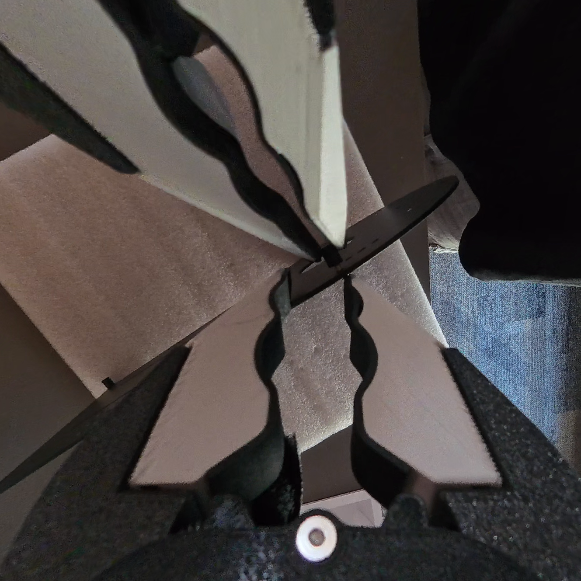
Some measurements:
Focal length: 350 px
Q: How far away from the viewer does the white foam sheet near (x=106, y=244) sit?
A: 27.9 cm from the camera.
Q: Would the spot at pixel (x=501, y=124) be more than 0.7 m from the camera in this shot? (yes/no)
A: No
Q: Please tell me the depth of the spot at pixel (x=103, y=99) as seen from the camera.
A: 9.2 cm or so.
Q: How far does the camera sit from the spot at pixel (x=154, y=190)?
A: Roughly 27.4 cm from the viewpoint.
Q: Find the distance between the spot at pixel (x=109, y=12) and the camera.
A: Depth: 8.0 cm.
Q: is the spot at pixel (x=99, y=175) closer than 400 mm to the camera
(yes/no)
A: Yes
